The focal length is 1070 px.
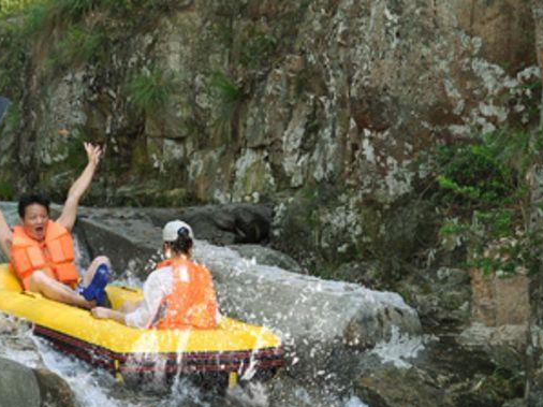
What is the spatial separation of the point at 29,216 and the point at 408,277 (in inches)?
105

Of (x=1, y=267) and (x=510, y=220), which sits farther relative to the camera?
(x=1, y=267)

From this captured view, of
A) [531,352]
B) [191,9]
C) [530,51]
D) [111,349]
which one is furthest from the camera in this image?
[191,9]

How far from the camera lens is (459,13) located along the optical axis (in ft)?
24.9

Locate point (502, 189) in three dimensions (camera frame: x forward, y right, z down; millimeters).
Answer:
(7072, 1539, -94)

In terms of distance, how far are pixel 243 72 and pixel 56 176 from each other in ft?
11.6

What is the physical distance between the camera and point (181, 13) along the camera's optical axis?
1139 cm

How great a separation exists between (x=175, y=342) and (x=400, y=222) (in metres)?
2.46

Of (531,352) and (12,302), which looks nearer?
(531,352)

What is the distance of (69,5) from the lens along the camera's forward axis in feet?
44.0

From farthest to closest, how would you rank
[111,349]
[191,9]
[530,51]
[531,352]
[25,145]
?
[25,145], [191,9], [530,51], [111,349], [531,352]

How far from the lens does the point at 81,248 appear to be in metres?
8.92

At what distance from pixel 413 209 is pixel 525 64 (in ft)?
4.16

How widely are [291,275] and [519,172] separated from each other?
171 centimetres

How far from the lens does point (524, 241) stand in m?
6.15

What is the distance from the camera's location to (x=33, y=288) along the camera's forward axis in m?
7.21

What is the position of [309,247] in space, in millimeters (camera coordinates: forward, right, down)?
(8570, 306, 354)

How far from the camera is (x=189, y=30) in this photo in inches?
442

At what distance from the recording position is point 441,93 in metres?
7.63

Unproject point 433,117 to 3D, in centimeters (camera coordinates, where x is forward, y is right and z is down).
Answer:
(766, 116, -61)

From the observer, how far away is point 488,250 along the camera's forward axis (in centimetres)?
670

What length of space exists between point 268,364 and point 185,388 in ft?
1.61

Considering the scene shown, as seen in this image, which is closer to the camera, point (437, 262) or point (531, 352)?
point (531, 352)
